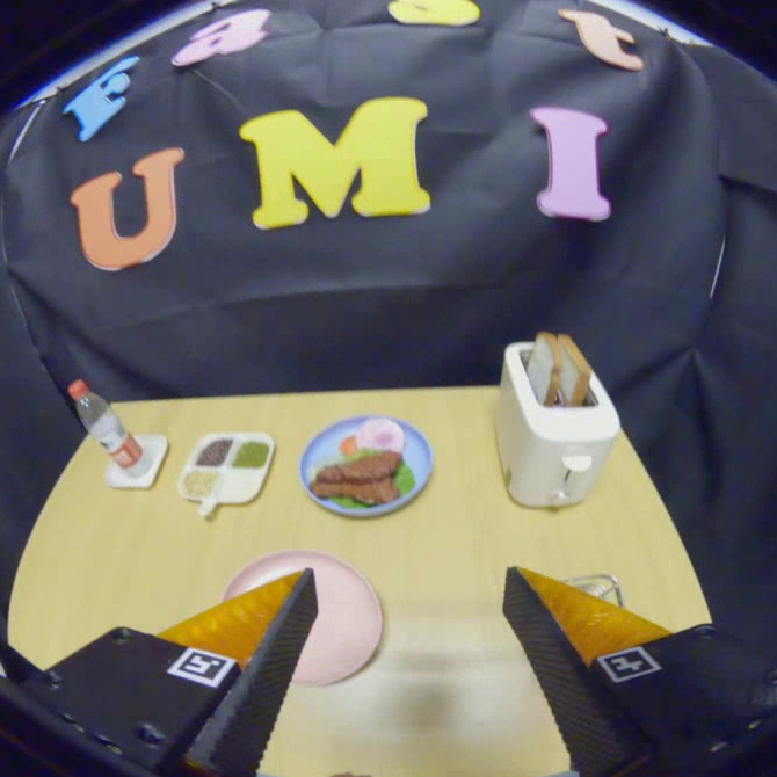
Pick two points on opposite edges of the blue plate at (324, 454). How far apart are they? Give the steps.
Actual size ≈ 20.7 cm
Edges: (299, 466), (431, 466)
Apparent size = 431 - 299 = 132 px
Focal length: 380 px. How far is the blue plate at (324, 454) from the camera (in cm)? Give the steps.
Depth = focal length · actual size / apparent size = 380 · 20.7 / 132 = 59.6 cm
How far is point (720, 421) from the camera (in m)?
0.73
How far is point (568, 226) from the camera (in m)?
0.63
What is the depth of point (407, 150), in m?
0.51
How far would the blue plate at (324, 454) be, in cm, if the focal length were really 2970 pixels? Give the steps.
Depth = focal length · actual size / apparent size = 2970 · 20.7 / 132 = 465.8 cm
